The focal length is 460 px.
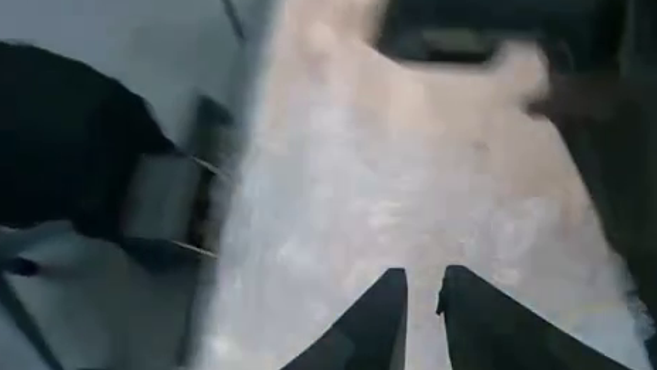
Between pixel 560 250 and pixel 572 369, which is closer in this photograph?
pixel 572 369

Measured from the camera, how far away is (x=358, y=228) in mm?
249

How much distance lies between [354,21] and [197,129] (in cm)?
12.4

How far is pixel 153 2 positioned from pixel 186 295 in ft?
3.729

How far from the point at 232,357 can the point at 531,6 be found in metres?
0.221

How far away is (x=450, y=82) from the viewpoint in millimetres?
266

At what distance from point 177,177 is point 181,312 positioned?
81mm

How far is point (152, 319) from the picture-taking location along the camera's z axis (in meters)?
0.259

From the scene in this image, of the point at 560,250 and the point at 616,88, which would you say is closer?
the point at 616,88

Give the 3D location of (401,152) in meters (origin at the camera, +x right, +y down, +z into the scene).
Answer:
(0.042, -0.018, 0.259)

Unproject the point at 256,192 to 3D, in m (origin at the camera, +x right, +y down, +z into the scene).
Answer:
(-0.040, 0.004, 0.272)

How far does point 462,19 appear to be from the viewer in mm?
80

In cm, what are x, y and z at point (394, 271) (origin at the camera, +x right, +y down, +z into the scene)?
(1.5, 1.9, 10.0)

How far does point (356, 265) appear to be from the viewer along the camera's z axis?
9.55 inches

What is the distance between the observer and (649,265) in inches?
3.96

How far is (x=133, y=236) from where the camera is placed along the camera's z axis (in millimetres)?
219

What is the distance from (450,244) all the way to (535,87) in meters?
0.104

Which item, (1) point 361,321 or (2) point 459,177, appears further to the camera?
(2) point 459,177

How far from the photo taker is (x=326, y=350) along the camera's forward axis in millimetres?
65

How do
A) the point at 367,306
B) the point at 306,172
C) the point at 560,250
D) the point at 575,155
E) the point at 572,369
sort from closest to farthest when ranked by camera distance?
the point at 572,369, the point at 367,306, the point at 575,155, the point at 560,250, the point at 306,172

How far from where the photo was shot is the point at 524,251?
223 mm

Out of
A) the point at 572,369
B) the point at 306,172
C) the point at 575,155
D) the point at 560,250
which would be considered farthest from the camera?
the point at 306,172

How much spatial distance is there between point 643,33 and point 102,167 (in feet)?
0.744
